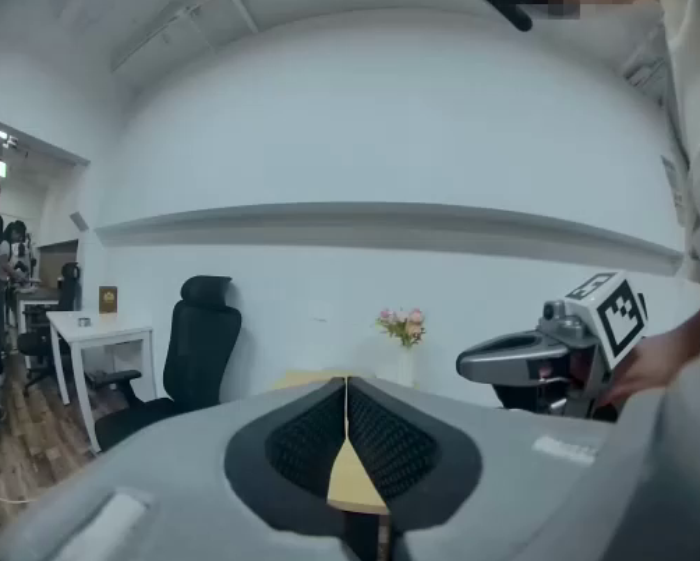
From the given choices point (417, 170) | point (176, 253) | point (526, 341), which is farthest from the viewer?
point (176, 253)

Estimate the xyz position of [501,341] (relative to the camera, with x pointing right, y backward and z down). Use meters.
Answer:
(0.180, -0.214, 0.073)

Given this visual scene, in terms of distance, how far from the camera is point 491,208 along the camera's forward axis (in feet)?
2.350

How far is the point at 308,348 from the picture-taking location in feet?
3.229

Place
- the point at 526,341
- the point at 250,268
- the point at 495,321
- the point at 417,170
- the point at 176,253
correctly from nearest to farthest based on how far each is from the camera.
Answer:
the point at 526,341 < the point at 417,170 < the point at 495,321 < the point at 250,268 < the point at 176,253

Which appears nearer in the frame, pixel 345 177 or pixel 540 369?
pixel 540 369

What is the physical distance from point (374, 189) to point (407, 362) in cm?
68.0

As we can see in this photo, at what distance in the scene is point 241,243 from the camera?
1063 mm

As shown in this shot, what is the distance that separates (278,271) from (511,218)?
1119mm

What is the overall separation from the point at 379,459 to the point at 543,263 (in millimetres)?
1209

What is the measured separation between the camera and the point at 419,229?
3.015 feet

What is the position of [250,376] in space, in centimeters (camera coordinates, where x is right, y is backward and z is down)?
(-54.2, -103.2, 52.3)

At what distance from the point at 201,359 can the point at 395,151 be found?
1309 mm

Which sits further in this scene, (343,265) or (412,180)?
(343,265)

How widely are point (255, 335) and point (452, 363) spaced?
98.1cm

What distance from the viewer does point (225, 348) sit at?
2.861 feet

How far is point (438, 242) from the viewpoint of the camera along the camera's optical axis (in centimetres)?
90.4

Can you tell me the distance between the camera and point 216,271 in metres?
1.088

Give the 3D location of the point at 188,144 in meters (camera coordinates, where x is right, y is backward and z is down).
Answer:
(-1.034, -1.007, -0.866)

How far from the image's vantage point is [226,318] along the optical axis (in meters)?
0.927

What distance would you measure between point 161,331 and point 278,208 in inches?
48.49

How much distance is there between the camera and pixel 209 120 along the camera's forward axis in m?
0.990

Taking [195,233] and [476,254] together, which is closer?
[476,254]
